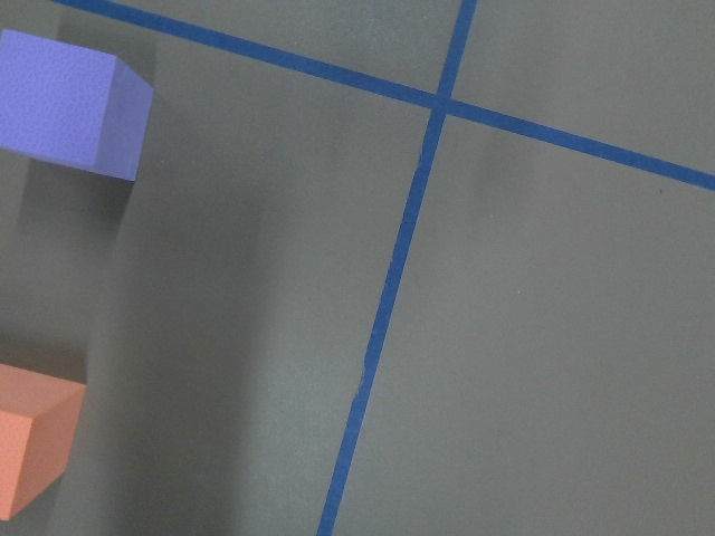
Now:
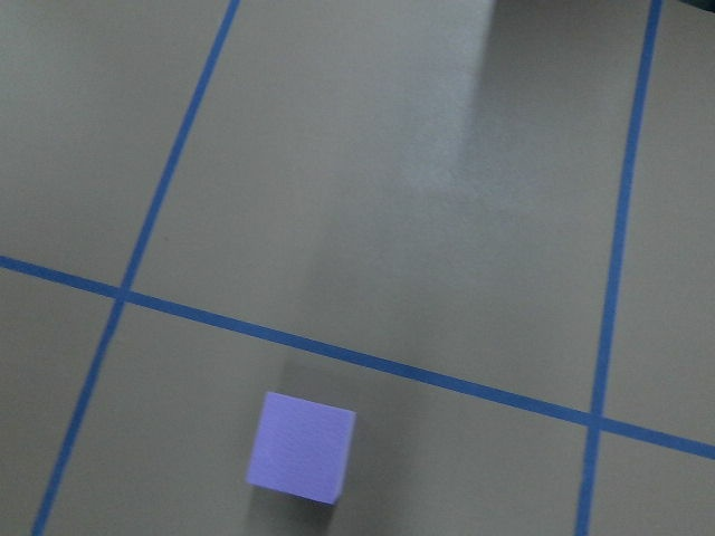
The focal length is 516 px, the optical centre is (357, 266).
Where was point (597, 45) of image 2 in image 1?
out of view
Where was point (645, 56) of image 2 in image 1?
out of view
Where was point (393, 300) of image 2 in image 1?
out of view
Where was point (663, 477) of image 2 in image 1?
[507, 164]
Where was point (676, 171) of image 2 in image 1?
out of view
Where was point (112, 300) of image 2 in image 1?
out of view
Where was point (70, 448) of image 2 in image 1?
out of view
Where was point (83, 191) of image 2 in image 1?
out of view
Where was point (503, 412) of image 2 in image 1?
[336, 92]
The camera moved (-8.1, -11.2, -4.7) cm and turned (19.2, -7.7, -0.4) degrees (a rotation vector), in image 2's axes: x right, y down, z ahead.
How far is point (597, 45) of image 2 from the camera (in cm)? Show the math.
Same point in image 1: out of view, so can't triangulate
Depth by eye ≈ 48.7 cm
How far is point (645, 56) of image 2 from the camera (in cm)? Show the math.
Same point in image 1: out of view, so can't triangulate
Depth by eye ≈ 48.3 cm
